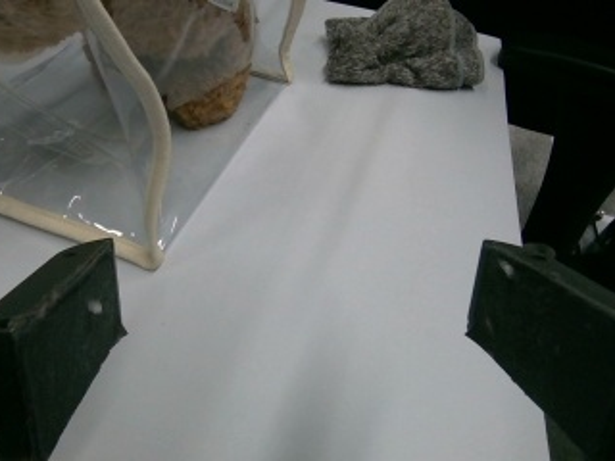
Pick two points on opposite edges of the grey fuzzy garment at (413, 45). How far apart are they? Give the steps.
True span ≈ 15.0 cm
Edges: (329, 45), (475, 45)
Span in the image = 475 - 329 = 146 px
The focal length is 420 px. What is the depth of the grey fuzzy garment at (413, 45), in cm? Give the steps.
Distance = focal length * true span / span in the image = 420 * 15.0 / 146 = 43.2 cm
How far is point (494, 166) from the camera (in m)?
0.33
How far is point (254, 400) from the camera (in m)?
0.18
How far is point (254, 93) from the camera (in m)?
0.37
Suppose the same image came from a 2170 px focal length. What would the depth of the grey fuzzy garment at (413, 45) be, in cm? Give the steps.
Distance = focal length * true span / span in the image = 2170 * 15.0 / 146 = 222.9 cm
